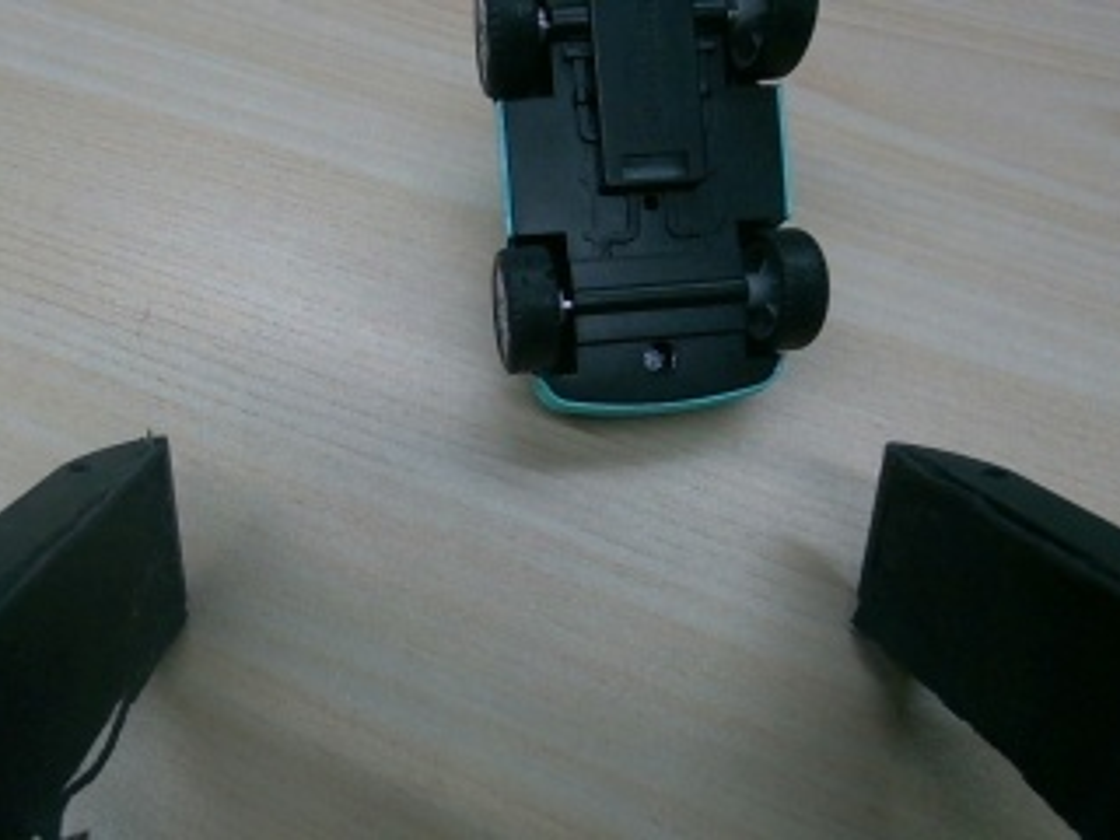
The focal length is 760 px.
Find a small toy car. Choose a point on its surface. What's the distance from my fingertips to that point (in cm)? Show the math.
Where the fingertips would meet: pixel (510, 463), depth: about 11.2 cm
Small toy car: pixel (659, 292), depth: about 10.0 cm
Ahead = object depth - fingertip depth = 10.0 - 11.2 = -1.2 cm
Right of the fingertips: about 1.9 cm
Down from the fingertips: about -2.3 cm
Straight-line distance = sqrt(ahead^2 + right^2 + down^2) = sqrt((-1.2)^2 + 1.9^2 + (-2.3)^2) = 3.2 cm
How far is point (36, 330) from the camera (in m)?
0.120
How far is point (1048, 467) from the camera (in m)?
0.107
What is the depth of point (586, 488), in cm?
10.7
